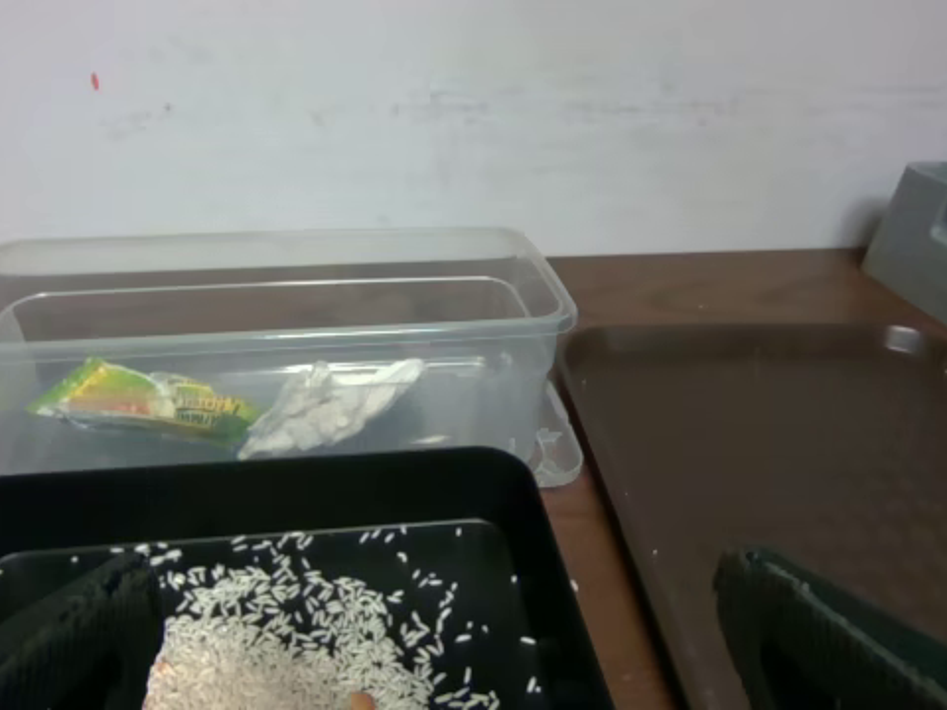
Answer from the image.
Operator: Where's the black tray seen at (x=20, y=521) relative to the claw, left or right?
Robot: Left.
Operator: Report the distance the black tray seen at (x=20, y=521) lies ahead of the fingertips along the gripper's heading.
Robot: 16.0 cm.
